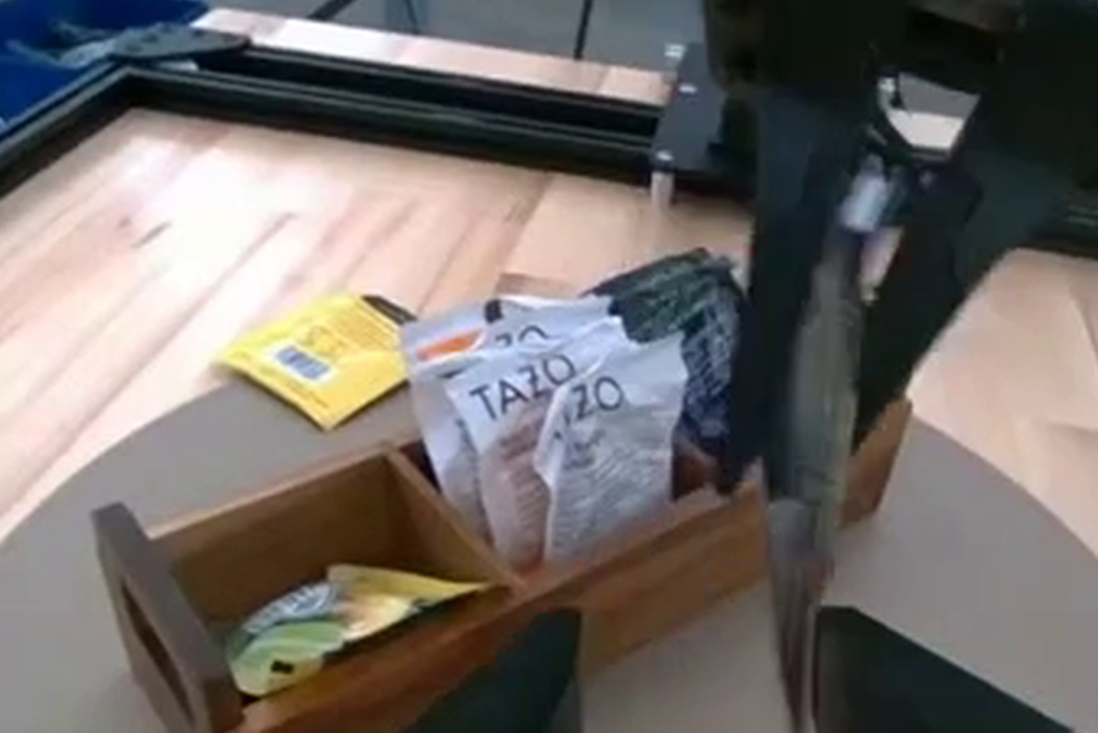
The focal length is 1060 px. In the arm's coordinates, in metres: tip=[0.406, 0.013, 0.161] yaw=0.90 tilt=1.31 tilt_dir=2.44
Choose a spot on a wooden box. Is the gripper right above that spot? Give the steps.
Wooden box: at (363, 513)
Going straight down, the gripper lands: below the image
Gap right in the image ≈ -0.072 m
Gap up in the image ≈ 0.171 m
Image right, in the arm's axes = (cos(yaw), sin(yaw)) = (cos(0.90), sin(0.90)) = (0.622, 0.783)
Image up, in the arm's axes = (-sin(yaw), cos(yaw)) = (-0.783, 0.622)
Move = gap right × image right + gap up × image up = -0.072 × (0.622, 0.783) + 0.171 × (-0.783, 0.622) = (-0.179, 0.050) m
New position = tip + move = (0.406, 0.013) + (-0.179, 0.050) = (0.227, 0.063) m
Length of the move = √((-0.179)² + 0.050²) = 0.186 m
Lined up (within 0.02 m)? 0.186 ≥ 0.02, so no
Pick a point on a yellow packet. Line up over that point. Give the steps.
Yellow packet: at (320, 356)
Going straight down, the gripper lands: below the image
Gap right in the image ≈ -0.112 m
Gap up in the image ≈ 0.293 m
Image right, in the arm's axes = (cos(yaw), sin(yaw)) = (cos(0.90), sin(0.90)) = (0.622, 0.783)
Image up, in the arm's axes = (-sin(yaw), cos(yaw)) = (-0.783, 0.622)
Move = gap right × image right + gap up × image up = -0.112 × (0.622, 0.783) + 0.293 × (-0.783, 0.622) = (-0.299, 0.095) m
New position = tip + move = (0.406, 0.013) + (-0.299, 0.095) = (0.107, 0.108) m
Length of the move = √((-0.299)² + 0.095²) = 0.314 m
Lined up before the move (within 0.02 m)? 0.314 ≥ 0.02, so no
